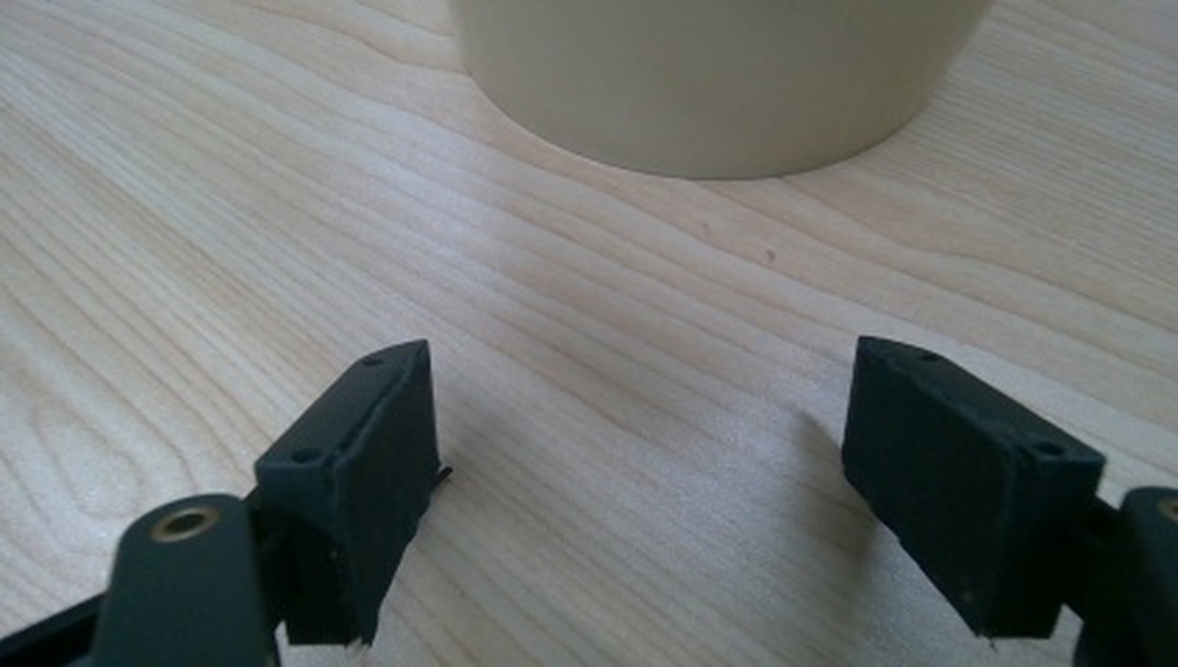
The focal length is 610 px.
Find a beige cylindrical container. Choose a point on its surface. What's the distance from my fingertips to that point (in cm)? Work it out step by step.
Where the fingertips would meet: at (635, 368), depth ~ 11.2 cm
Beige cylindrical container: at (701, 90), depth ~ 11.7 cm
Forward = object depth - fingertip depth = 11.7 - 11.2 = 0.5 cm
Right of the fingertips ~ 1.3 cm
Down from the fingertips ~ -5.4 cm
Straight-line distance = sqrt(forward**2 + right**2 + down**2) = sqrt(0.5**2 + 1.3**2 + (-5.4)**2) = 5.6 cm
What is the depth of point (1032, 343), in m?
0.12
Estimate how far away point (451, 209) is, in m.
0.13
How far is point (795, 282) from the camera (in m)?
0.12
